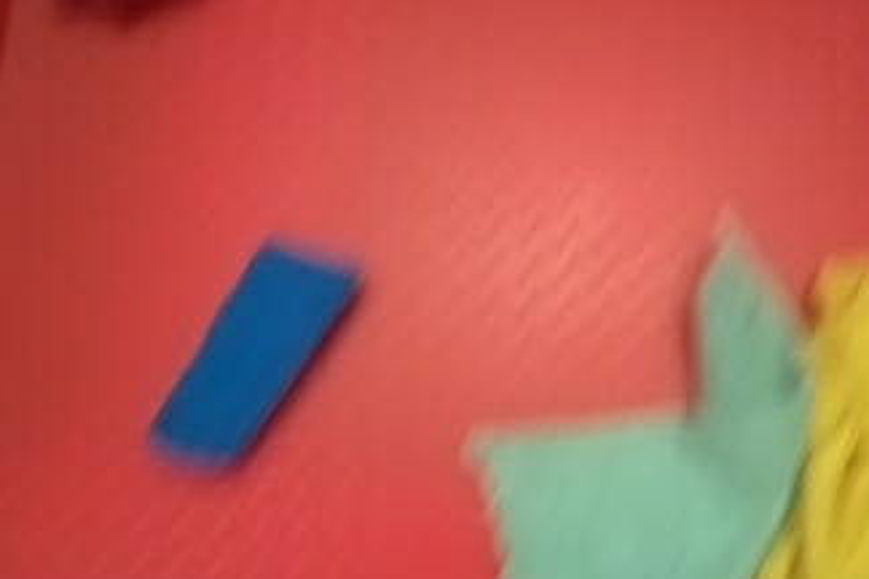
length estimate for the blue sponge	67mm.
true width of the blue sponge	28mm.
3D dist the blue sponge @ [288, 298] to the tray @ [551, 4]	126mm.
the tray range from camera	281mm.
